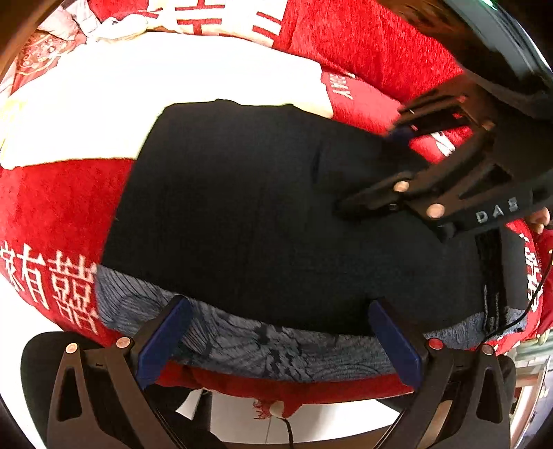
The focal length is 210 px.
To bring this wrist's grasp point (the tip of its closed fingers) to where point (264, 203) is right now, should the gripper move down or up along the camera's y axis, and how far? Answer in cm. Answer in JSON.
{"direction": "up", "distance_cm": 5.2}

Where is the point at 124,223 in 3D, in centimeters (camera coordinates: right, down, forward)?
(-9.4, -0.7, 10.6)

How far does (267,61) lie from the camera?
0.860 feet

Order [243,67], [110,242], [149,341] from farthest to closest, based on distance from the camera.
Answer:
1. [243,67]
2. [110,242]
3. [149,341]

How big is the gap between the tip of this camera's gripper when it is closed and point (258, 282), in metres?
0.028

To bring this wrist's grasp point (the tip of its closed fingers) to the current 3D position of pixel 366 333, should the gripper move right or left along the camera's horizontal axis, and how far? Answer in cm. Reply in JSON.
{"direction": "right", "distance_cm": 5.1}

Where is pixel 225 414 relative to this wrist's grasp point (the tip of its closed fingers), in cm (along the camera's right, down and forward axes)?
(-15.2, 48.7, 31.3)

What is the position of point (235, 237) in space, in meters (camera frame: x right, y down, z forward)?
(-0.023, 0.001, 0.112)

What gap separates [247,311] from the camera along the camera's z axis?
0.102 meters

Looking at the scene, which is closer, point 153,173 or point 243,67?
point 153,173

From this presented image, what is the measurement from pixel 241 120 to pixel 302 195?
0.073 metres

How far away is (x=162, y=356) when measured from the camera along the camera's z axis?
0.070m

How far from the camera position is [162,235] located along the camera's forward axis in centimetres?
10.8

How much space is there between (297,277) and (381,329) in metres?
0.051

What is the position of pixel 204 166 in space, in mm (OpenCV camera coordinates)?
(-45, -42, 121)

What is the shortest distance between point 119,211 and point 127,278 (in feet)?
0.144

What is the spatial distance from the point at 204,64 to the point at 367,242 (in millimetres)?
299

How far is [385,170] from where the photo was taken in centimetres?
14.1

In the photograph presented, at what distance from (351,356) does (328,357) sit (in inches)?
0.58

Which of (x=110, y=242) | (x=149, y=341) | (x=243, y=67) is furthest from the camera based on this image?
(x=243, y=67)

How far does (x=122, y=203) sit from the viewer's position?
11.0cm

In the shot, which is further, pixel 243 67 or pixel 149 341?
pixel 243 67

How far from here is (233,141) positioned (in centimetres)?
12.9

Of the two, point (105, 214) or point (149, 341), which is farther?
point (105, 214)

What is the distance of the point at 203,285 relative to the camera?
104mm

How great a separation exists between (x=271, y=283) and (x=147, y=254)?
0.234 feet

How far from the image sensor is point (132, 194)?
113 mm
